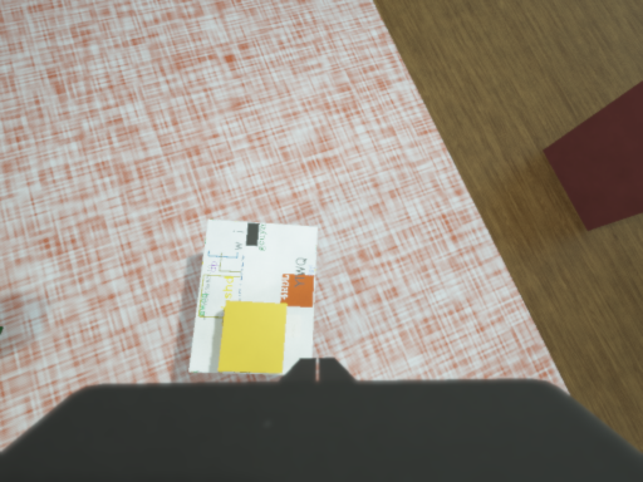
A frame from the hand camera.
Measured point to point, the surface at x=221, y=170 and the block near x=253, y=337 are 203 mm apart.
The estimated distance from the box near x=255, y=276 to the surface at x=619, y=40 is 1863 mm.
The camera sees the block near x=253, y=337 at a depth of 222 mm.
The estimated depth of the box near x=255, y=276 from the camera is 259 mm.
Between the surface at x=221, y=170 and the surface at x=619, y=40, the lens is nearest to the surface at x=221, y=170.
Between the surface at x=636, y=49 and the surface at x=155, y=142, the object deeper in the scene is the surface at x=636, y=49.
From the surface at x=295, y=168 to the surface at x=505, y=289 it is 245 mm.
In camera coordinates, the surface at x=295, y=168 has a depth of 376 mm.
